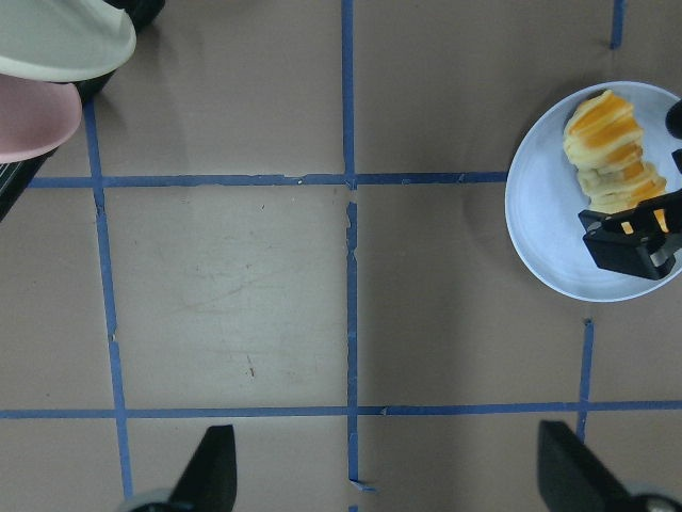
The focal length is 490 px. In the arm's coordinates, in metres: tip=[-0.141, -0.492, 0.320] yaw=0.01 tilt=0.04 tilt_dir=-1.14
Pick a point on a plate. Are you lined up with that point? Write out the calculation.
Plate: pixel (546, 200)
Where the gripper would land: (353, 266)
Gap right in the image ≈ 0.185 m
Gap up in the image ≈ 0.062 m
Image right, in the arm's axes = (cos(yaw), sin(yaw)) = (cos(0.01), sin(0.01)) = (1.000, 0.010)
Image up, in the arm's axes = (-sin(yaw), cos(yaw)) = (-0.010, 1.000)
Move = gap right × image right + gap up × image up = 0.185 × (1.000, 0.010) + 0.062 × (-0.010, 1.000) = (0.184, 0.064) m
Target = tip + move = (-0.141, -0.492) + (0.184, 0.064) = (0.043, -0.428) m
Distance to move = √(0.184² + 0.064²) = 0.195 m
Lined up (within 0.02 m)? 0.195 ≥ 0.02, so no
